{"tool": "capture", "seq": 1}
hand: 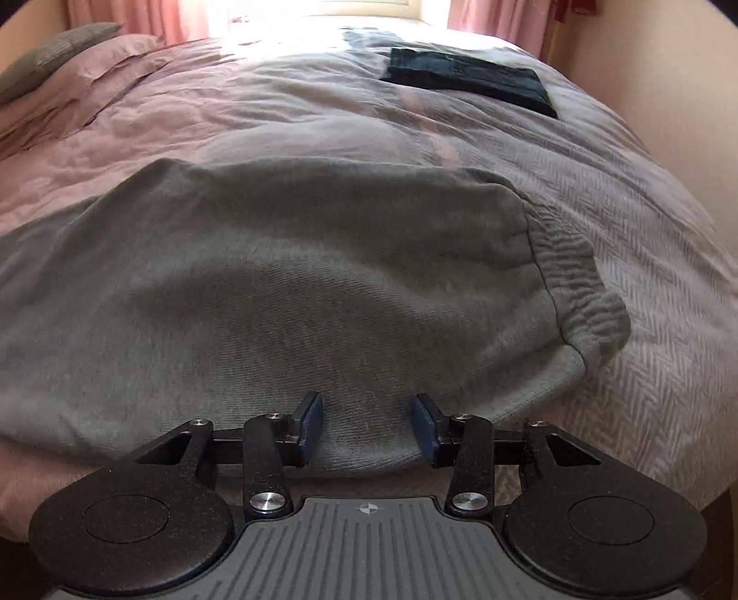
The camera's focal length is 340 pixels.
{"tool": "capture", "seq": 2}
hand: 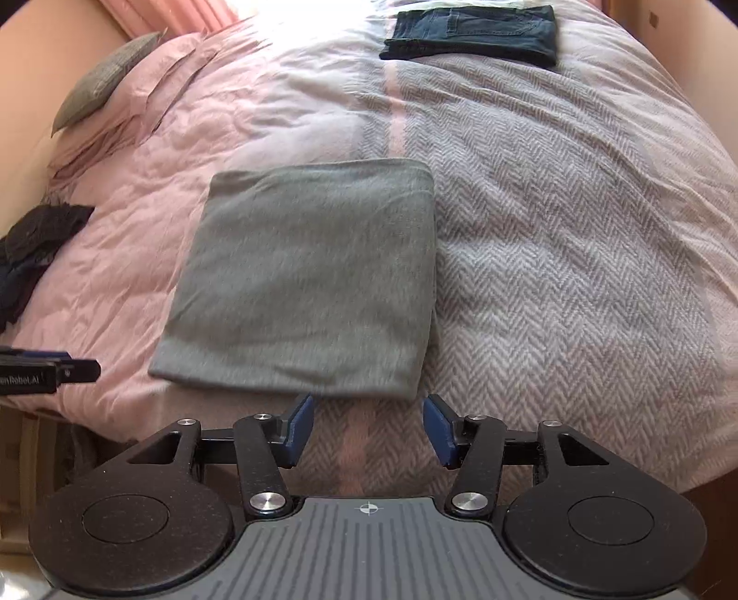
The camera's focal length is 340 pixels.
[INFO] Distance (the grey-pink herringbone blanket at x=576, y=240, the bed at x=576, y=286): 50 millimeters
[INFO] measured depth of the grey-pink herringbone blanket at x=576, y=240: 265 millimeters
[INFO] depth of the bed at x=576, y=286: 248 millimeters
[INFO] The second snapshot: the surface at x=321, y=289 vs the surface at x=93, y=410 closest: the surface at x=321, y=289
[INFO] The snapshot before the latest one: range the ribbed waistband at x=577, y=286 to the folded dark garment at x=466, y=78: 524 millimeters
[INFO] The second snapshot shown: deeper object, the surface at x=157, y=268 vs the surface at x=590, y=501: the surface at x=157, y=268
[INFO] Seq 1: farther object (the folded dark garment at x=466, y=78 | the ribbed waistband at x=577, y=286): the folded dark garment
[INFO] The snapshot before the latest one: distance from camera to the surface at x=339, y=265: 196 millimeters
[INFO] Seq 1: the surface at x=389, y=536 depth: 49 millimeters
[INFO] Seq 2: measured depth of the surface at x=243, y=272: 343 millimeters
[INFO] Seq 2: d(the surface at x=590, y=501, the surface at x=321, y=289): 265 millimeters
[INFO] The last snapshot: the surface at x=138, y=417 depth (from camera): 355 millimeters
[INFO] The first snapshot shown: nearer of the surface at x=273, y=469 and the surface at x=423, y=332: the surface at x=273, y=469
